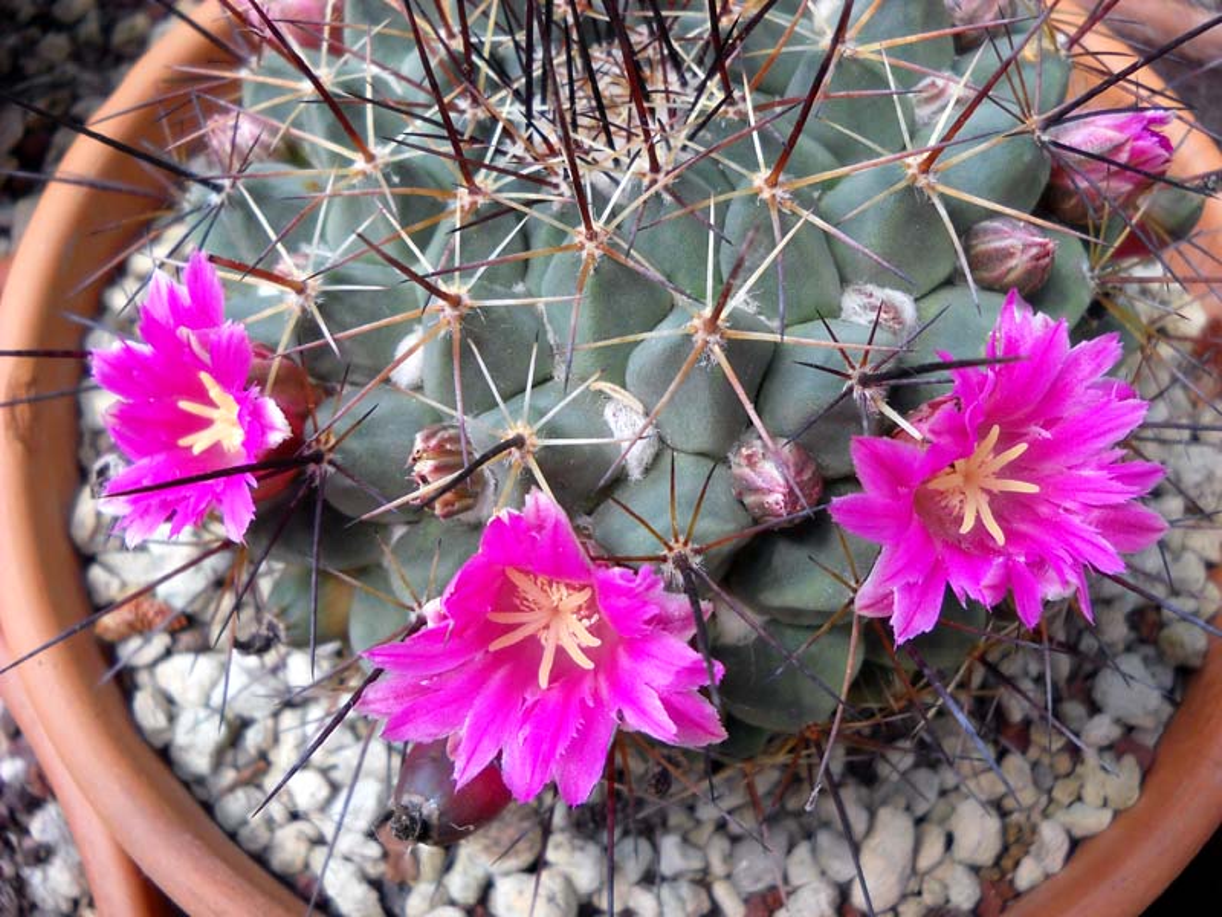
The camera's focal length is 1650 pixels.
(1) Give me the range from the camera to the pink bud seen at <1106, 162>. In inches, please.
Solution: 6 in
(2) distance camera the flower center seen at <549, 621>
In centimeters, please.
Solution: 14 cm
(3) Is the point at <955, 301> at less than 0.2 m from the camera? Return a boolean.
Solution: True
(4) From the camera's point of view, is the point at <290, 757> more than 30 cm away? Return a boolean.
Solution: False
